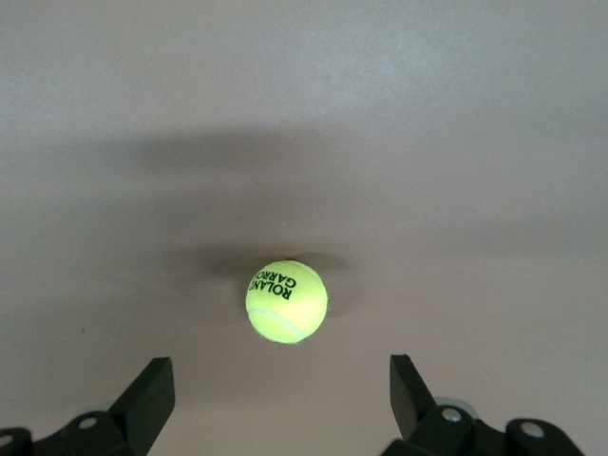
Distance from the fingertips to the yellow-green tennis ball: 4.6 inches.
